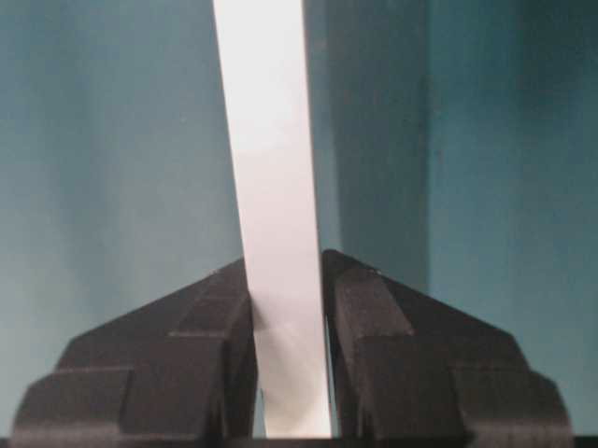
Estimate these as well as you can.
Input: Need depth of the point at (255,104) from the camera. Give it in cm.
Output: About 10.7 cm.
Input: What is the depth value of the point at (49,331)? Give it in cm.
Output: About 25.3 cm.
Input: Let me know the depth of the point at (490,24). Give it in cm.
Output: About 19.4 cm.
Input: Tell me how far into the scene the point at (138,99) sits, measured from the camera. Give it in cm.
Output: About 21.1 cm.
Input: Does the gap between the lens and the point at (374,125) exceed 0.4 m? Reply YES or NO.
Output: NO.
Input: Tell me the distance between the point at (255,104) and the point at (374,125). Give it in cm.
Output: About 10.9 cm.
